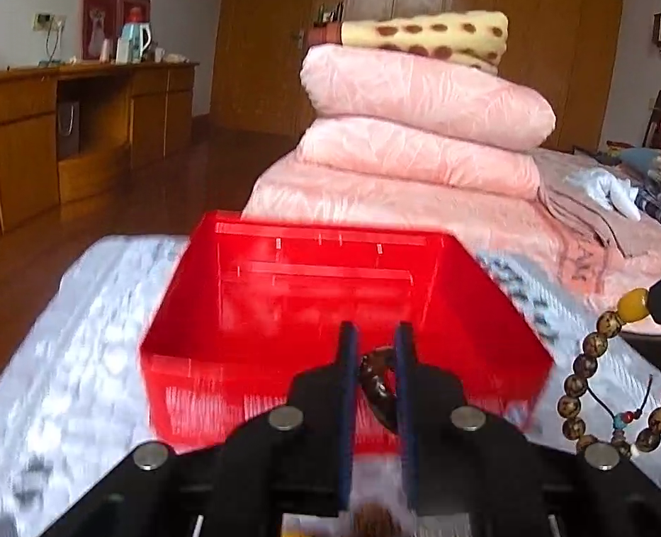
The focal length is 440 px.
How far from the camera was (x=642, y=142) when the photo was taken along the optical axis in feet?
7.821

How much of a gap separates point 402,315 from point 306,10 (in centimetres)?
391.9

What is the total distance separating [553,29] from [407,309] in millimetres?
3486

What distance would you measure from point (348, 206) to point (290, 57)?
3377mm

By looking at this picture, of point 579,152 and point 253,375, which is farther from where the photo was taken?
point 579,152

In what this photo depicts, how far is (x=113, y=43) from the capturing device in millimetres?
1912

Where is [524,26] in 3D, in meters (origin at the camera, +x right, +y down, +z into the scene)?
(1.513, -1.910, 2.823)

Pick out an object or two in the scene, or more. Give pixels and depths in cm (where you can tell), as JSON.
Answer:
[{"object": "red plastic box", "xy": [340, 312]}, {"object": "white patterned cloth", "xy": [54, 402], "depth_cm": 24.7}, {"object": "dark brown ring-shaped bracelet", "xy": [378, 387]}]

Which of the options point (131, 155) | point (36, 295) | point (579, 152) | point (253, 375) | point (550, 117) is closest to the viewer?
point (253, 375)

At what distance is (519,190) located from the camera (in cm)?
102.8

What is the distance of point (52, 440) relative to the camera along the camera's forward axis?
21.9cm

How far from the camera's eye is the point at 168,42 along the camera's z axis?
9.739 ft

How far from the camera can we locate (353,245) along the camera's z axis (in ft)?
1.416

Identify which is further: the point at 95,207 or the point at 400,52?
the point at 95,207

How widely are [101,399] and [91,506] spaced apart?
0.238 m

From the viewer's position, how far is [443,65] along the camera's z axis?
963 mm

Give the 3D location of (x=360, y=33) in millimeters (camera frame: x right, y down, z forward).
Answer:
(65, -592, 990)

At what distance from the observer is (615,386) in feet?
1.032
